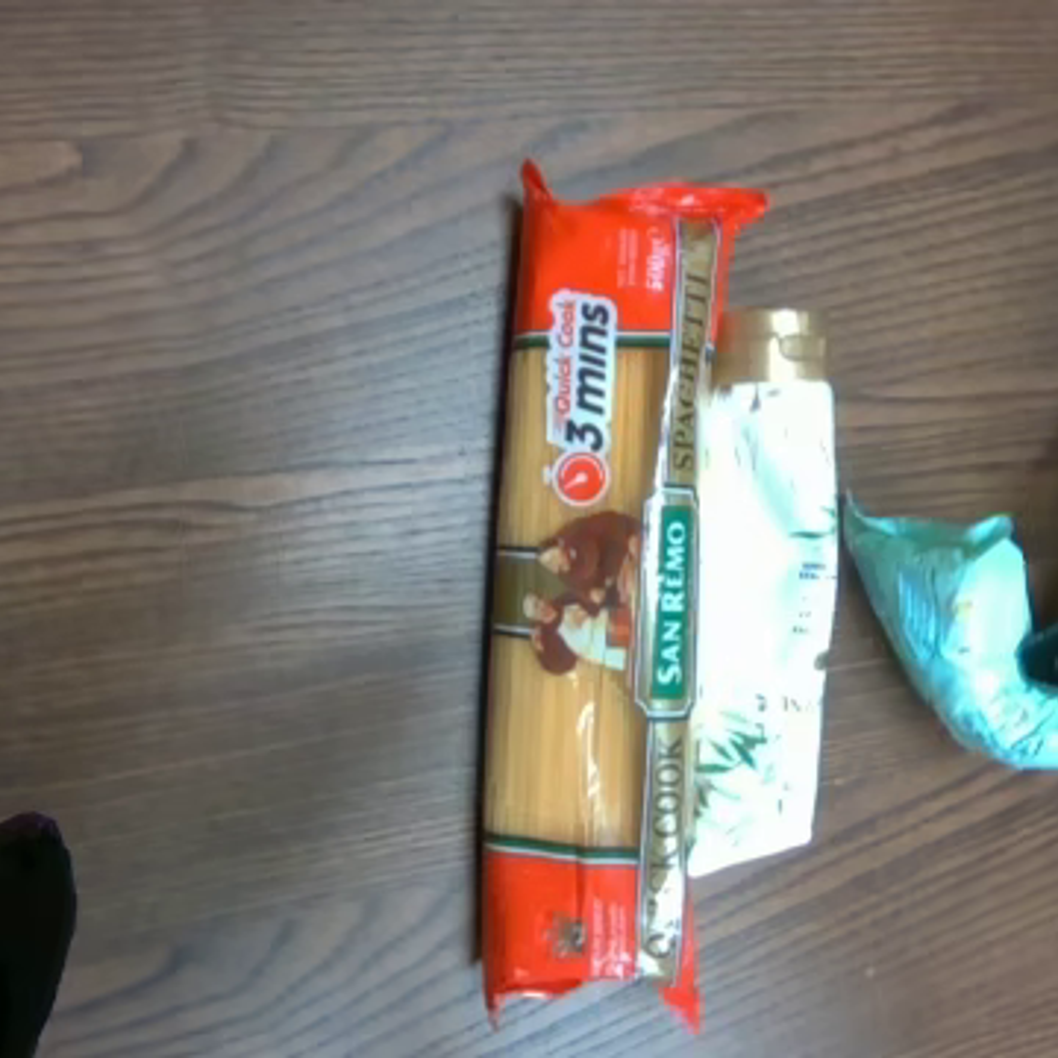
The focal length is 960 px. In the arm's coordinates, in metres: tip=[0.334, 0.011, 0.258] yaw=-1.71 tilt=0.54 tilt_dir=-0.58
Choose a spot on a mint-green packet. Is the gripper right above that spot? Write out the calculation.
Mint-green packet: at (941, 571)
Spot straight below the gripper: (375, 637)
Gap right in the picture ≈ 0.211 m
Gap up in the picture ≈ 0.026 m
Picture right, in the arm's axes = (cos(yaw), sin(yaw)) = (cos(-1.71), sin(-1.71)) = (-0.139, -0.990)
Picture up, in the arm's axes = (-sin(yaw), cos(yaw)) = (0.990, -0.139)
Move = gap right × picture right + gap up × picture up = 0.211 × (-0.139, -0.990) + 0.026 × (0.990, -0.139) = (-0.004, -0.213) m
Goal = tip + move = (0.334, 0.011) + (-0.004, -0.213) = (0.330, -0.202) m
Length of the move = √((-0.004)² + (-0.213)²) = 0.213 m
Lined up (within 0.02 m)? 0.213 ≥ 0.02, so no
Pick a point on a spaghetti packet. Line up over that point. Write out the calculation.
Spaghetti packet: at (627, 251)
Spot straight below the gripper: (375, 637)
Gap right in the picture ≈ 0.082 m
Gap up in the picture ≈ 0.138 m
Picture right, in the arm's axes = (cos(yaw), sin(yaw)) = (cos(-1.71), sin(-1.71)) = (-0.139, -0.990)
Picture up, in the arm's axes = (-sin(yaw), cos(yaw)) = (0.990, -0.139)
Move = gap right × picture right + gap up × picture up = 0.082 × (-0.139, -0.990) + 0.138 × (0.990, -0.139) = (0.125, -0.100) m
Goal = tip + move = (0.334, 0.011) + (0.125, -0.100) = (0.459, -0.089) m
Length of the move = √(0.125² + (-0.100)²) = 0.160 m
Lined up to begin with (within 0.02 m)? 0.160 ≥ 0.02, so no
